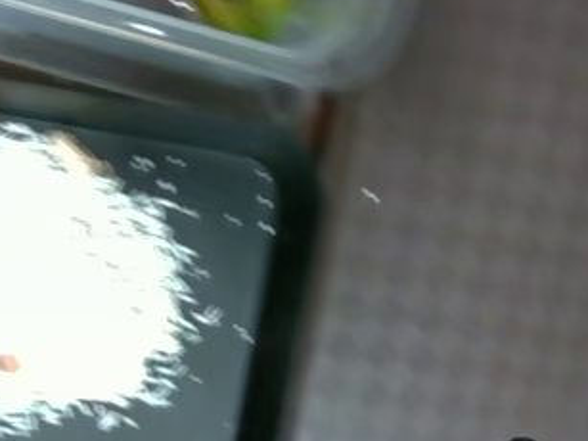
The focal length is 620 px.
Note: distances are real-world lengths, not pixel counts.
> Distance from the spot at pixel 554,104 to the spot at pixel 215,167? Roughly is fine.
about 14 centimeters
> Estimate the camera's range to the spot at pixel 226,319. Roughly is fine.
about 25 centimeters
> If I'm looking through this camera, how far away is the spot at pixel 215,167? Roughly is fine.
about 24 centimeters
